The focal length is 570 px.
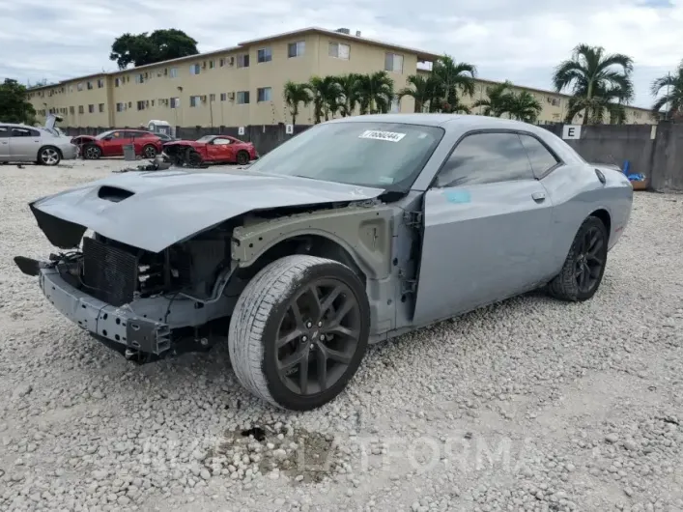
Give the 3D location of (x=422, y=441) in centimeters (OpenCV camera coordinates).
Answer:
(39, 89, 274)

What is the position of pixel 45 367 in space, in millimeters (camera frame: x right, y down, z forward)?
(-1749, 660, 3383)

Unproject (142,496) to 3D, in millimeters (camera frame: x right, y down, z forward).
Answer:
(-797, 962, 2292)

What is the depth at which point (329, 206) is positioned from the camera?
3.04m

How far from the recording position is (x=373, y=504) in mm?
2303

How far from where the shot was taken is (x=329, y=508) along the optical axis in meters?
2.27

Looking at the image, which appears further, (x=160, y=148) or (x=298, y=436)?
(x=160, y=148)

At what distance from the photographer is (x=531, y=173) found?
418cm

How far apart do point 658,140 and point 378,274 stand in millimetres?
13751

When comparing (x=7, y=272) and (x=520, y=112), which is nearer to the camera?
(x=7, y=272)

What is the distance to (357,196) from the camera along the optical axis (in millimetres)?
3082

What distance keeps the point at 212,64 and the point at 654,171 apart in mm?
34325

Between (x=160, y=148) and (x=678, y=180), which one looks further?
(x=160, y=148)

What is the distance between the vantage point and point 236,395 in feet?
10.2

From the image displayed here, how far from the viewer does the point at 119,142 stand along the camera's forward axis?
24.9m

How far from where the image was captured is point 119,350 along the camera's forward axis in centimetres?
301

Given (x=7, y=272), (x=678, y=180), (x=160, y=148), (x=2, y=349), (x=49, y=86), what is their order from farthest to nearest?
(x=49, y=86) → (x=160, y=148) → (x=678, y=180) → (x=7, y=272) → (x=2, y=349)

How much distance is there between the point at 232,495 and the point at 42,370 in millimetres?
1690

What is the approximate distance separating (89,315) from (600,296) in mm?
4232

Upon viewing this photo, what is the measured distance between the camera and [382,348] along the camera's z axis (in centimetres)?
378

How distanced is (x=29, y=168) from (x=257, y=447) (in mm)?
16818

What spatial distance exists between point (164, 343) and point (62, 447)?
66 cm

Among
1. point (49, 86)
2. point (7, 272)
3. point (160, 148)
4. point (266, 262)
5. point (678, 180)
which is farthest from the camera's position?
point (49, 86)
